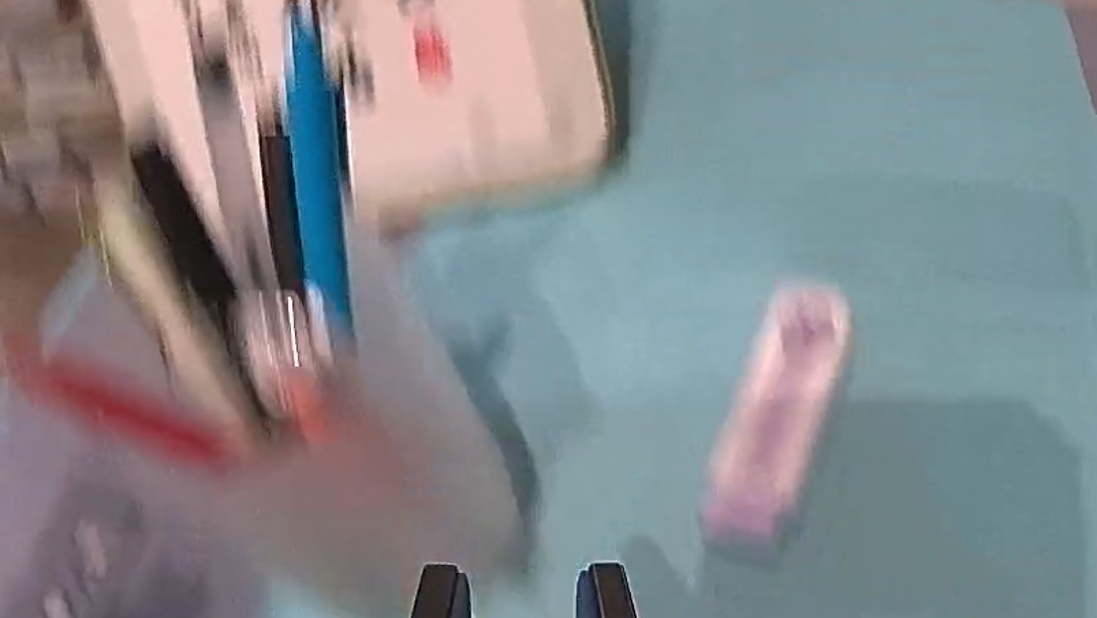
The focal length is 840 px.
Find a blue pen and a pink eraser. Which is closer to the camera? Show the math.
Blue pen: at (309, 93), depth ≈ 16.8 cm
Pink eraser: at (764, 451), depth ≈ 20.7 cm
Comparison: 16.8 < 20.7
Closer: blue pen
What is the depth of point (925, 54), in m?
0.298
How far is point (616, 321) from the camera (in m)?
0.259
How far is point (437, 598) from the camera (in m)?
0.109
